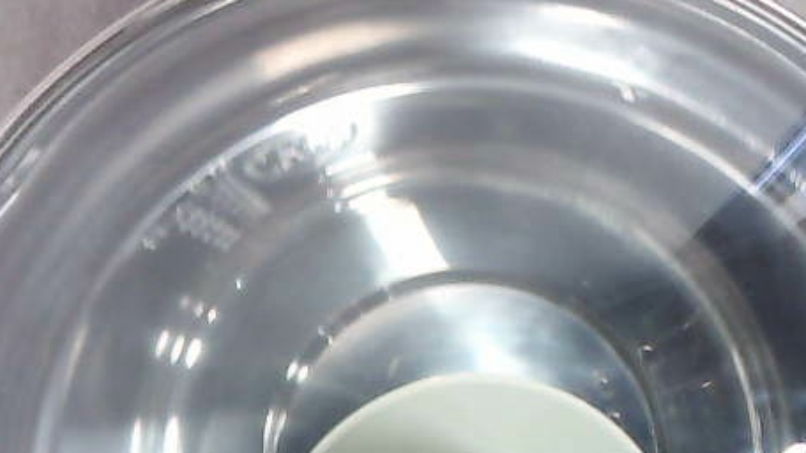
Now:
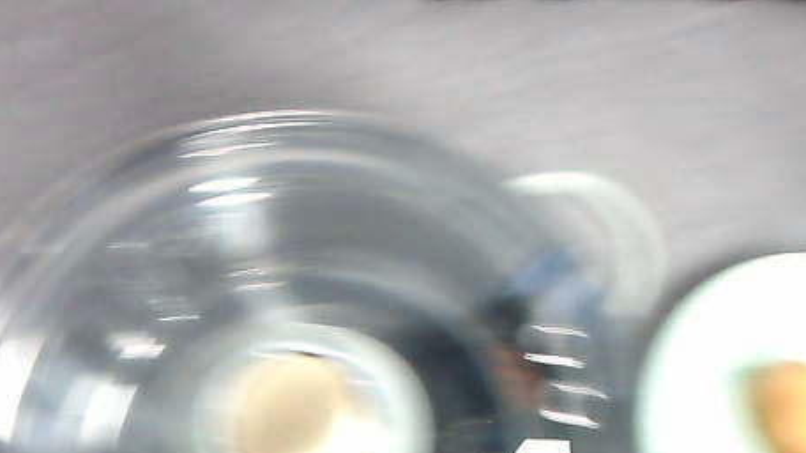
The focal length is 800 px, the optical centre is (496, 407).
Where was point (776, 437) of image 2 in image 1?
out of view
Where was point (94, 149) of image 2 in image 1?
out of view
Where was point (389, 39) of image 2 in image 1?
out of view
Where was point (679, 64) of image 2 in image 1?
out of view
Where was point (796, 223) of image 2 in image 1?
out of view
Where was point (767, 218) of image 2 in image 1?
out of view
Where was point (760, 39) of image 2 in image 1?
out of view
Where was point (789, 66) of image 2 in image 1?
out of view
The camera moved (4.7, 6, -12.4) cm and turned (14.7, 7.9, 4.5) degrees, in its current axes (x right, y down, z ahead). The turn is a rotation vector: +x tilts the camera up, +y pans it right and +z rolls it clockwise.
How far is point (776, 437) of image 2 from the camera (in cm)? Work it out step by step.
Match in image 1: out of view, so can't triangulate
Estimated depth ≈ 41.8 cm
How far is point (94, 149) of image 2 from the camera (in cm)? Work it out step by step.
Match in image 1: out of view, so can't triangulate
Estimated depth ≈ 42.8 cm
